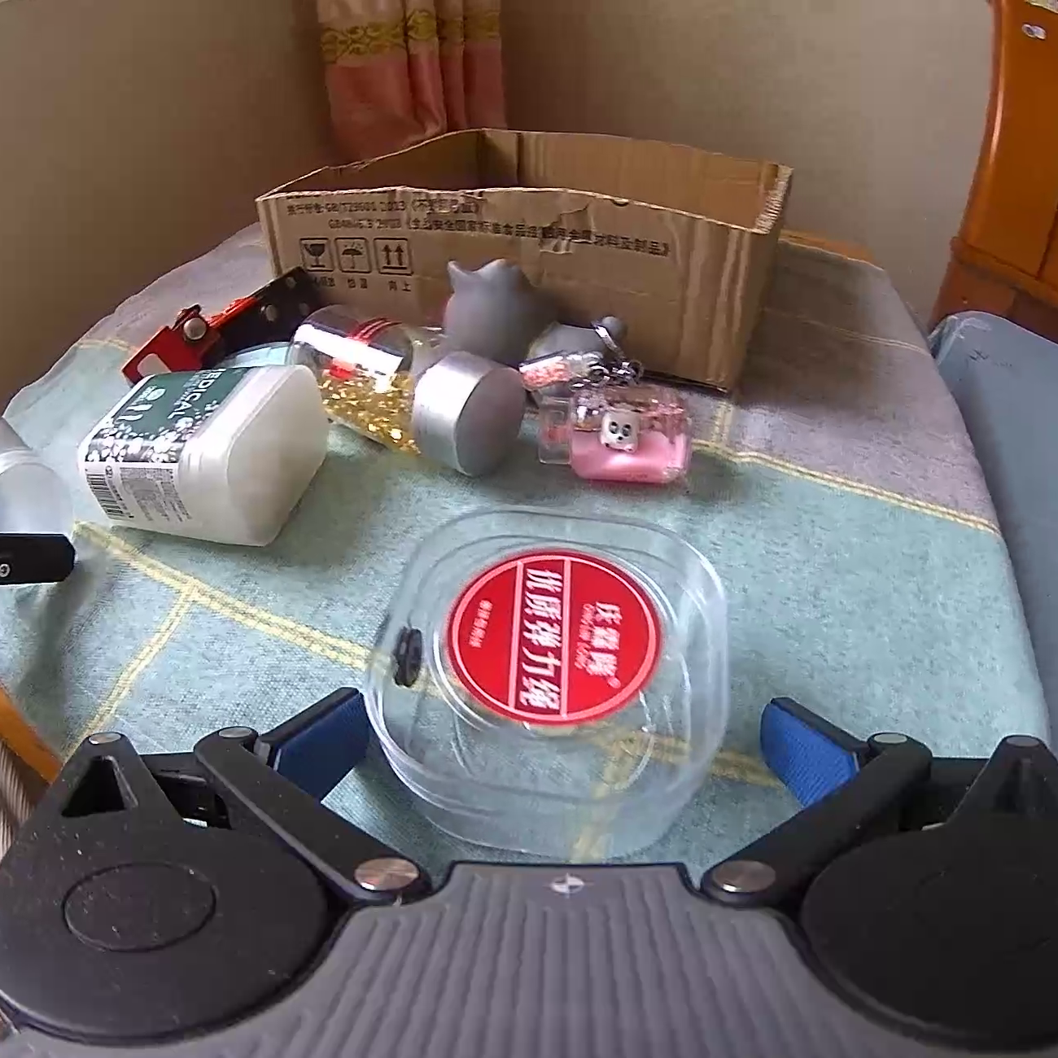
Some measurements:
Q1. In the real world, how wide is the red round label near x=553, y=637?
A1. 4.4 cm

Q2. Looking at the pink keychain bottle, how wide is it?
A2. 3.3 cm

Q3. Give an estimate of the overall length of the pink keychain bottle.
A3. 5.1 cm

